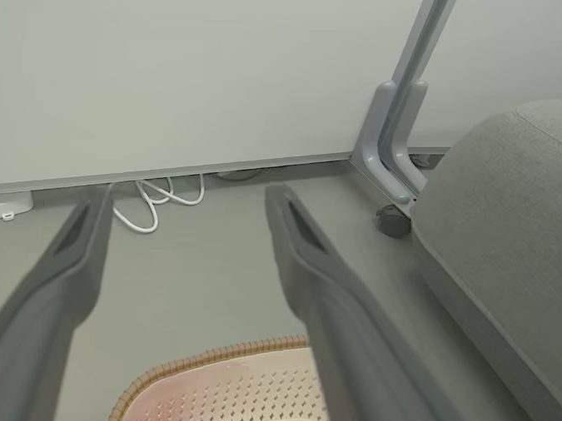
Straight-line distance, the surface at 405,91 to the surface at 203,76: 0.428 m.
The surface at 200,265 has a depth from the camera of 0.680 m.
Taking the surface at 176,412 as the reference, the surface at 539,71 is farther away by 0.539 m.
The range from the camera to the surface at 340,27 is 0.678 m.
